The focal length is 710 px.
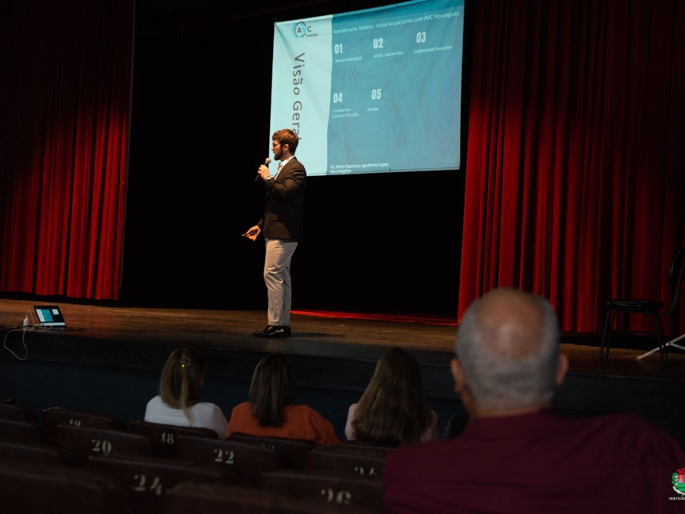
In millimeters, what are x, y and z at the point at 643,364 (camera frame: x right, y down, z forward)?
(1682, 599, 3979)

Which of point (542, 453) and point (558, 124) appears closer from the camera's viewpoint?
point (542, 453)

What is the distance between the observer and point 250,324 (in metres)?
5.99

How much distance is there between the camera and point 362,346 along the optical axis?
14.5 ft

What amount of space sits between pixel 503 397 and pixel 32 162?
8303 mm

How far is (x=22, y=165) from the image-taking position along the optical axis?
834 centimetres

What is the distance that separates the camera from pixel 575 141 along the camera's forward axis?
5530 mm

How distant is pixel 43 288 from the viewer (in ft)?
26.8

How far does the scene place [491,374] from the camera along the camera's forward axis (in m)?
1.08

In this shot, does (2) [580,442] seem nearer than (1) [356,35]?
Yes

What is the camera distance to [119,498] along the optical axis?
1.16m

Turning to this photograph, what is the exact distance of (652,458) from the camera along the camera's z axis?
1.04 metres

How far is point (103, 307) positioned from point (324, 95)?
3160mm

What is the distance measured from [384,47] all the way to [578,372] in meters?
4.11

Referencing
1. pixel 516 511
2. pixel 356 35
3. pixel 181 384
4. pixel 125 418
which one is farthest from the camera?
pixel 356 35

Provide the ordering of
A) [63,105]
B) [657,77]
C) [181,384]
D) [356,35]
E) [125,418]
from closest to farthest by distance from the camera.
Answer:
[181,384] → [125,418] → [657,77] → [356,35] → [63,105]

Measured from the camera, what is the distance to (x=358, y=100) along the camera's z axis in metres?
6.77

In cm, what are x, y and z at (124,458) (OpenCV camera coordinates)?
(-45, 41, 146)

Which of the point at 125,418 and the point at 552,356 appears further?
the point at 125,418

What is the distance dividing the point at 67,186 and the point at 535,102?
5.27 m

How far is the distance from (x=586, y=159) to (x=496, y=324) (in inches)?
187

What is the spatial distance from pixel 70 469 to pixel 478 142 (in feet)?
17.1

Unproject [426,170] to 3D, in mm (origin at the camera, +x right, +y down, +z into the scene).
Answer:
(797, -822, 6790)
